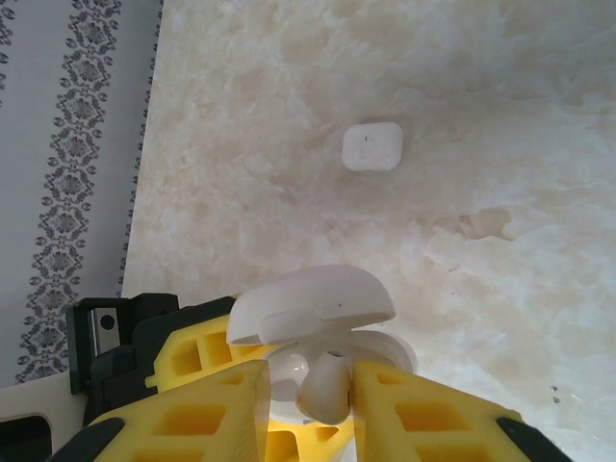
depth excess of the spot at pixel (7, 233) over the spot at pixel (449, 81) (centimeters): 19.0
nearer to lens (the spot at pixel (110, 273) / the earbud at (325, 393)): earbud at (325, 393)
nearer to lens (the spot at pixel (277, 349) / the spot at pixel (142, 218)): spot at pixel (277, 349)
